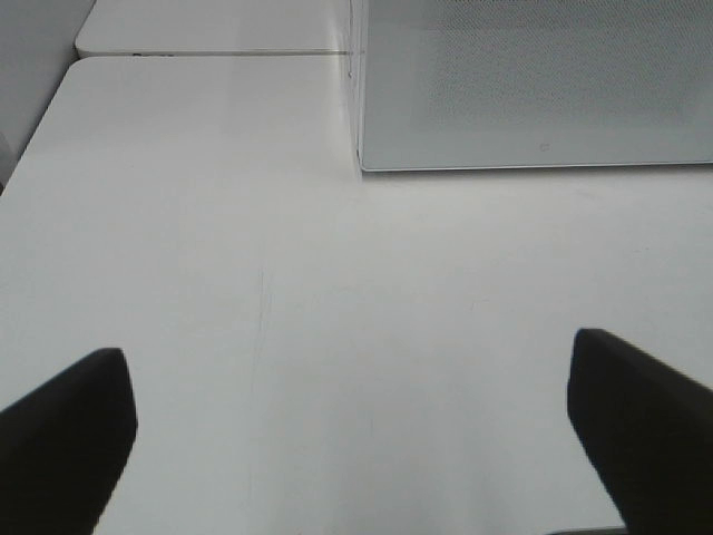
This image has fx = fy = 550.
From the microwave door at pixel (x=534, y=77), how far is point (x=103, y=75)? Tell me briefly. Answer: That's roughly 50.3 centimeters.
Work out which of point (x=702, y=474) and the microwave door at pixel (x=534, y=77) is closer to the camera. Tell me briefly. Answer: That would be point (x=702, y=474).
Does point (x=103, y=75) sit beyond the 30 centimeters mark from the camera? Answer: yes
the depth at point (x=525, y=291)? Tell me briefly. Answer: The depth is 46.7 centimeters.
